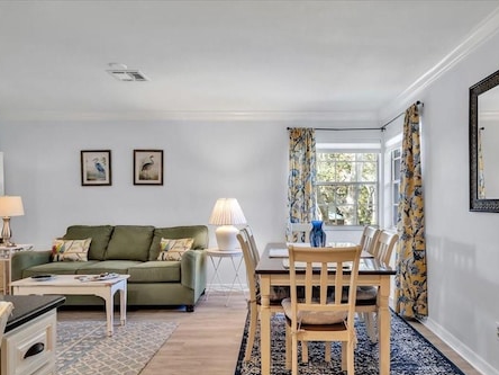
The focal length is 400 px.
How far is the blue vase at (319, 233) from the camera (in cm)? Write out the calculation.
Opposite edges: (317, 220), (317, 247)
Actual size ≈ 22.6 cm
Size in the image = 247 − 220 = 27 px
Depth = focal length × actual size ÷ size in the image = 400 × 22.6 ÷ 27 = 334.8 cm
